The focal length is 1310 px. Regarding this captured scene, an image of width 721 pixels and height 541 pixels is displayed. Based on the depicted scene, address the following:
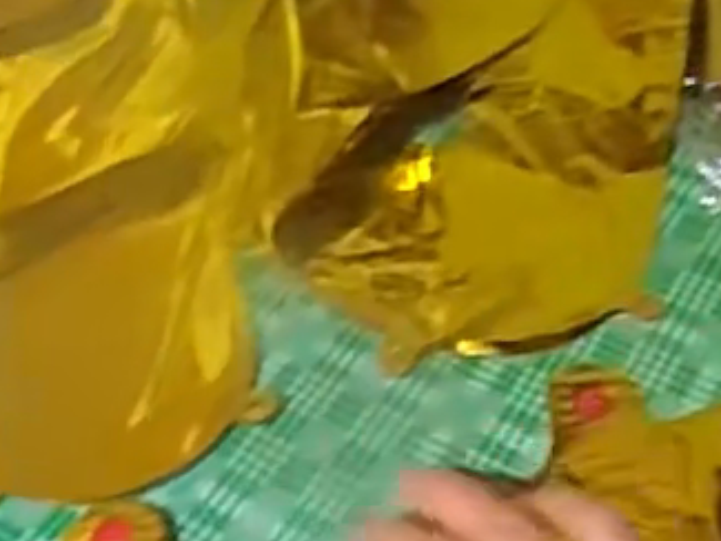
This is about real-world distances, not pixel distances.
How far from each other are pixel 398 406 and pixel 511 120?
0.17 m

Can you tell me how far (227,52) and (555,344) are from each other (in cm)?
23.2

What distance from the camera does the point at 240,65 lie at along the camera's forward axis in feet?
2.13

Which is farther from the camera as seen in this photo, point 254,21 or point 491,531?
point 254,21

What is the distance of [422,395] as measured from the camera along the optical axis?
1.747ft

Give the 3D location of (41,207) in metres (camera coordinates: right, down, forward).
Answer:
(-0.144, -0.029, 0.605)

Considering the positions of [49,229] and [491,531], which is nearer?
[491,531]

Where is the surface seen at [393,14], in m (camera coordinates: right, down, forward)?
(0.017, -0.130, 0.664)

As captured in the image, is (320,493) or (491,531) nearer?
(491,531)

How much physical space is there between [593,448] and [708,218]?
13.3 cm

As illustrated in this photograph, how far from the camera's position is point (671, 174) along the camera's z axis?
59.5 centimetres

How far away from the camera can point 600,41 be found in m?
0.64

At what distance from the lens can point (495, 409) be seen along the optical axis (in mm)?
524

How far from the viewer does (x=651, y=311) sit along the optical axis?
548 millimetres

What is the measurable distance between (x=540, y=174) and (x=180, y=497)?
220mm

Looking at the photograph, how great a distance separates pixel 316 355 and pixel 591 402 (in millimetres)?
115

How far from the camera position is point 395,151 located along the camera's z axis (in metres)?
0.62

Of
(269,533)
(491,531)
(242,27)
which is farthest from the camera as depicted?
(242,27)

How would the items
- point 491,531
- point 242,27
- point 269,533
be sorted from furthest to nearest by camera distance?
point 242,27, point 269,533, point 491,531

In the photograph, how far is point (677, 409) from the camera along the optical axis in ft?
1.68

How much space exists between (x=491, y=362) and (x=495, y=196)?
93 mm

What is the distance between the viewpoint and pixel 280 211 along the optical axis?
1.967ft

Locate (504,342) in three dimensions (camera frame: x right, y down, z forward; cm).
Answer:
(6.0, 3.0, 54.3)
